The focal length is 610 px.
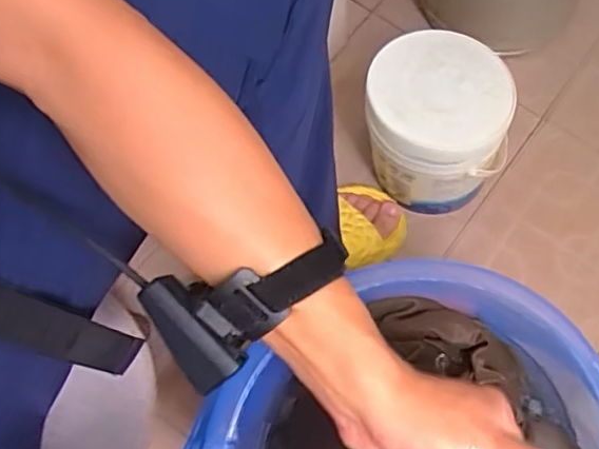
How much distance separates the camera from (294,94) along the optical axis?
458mm

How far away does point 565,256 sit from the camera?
732 mm

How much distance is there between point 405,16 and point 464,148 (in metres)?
0.358

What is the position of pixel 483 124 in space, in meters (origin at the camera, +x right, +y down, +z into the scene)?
(0.193, -0.105, 0.613)

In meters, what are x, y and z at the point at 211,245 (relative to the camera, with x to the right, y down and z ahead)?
(-0.042, 0.010, 0.329)

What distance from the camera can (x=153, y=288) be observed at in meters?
0.360

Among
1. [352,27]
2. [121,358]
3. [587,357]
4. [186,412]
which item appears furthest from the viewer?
[352,27]

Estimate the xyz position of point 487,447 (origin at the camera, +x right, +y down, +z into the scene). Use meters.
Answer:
(0.103, 0.123, 0.321)

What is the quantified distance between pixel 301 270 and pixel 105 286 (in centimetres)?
21.1

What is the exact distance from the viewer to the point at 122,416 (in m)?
0.579

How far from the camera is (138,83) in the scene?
0.312 meters

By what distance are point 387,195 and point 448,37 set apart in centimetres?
21.2

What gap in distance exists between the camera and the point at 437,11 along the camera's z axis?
833 millimetres

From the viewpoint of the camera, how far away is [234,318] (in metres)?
0.332

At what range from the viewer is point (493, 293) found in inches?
18.30

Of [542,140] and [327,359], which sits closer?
[327,359]

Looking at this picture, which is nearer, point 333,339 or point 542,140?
point 333,339

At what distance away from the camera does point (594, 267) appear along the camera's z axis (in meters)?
0.720

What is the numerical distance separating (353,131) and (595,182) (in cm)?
33.6

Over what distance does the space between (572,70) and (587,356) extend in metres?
0.515

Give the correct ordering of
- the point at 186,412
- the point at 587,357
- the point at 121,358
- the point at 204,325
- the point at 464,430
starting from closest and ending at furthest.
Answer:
the point at 464,430, the point at 204,325, the point at 587,357, the point at 121,358, the point at 186,412

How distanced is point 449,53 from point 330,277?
1.357 feet

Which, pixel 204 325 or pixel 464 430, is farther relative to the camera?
pixel 204 325
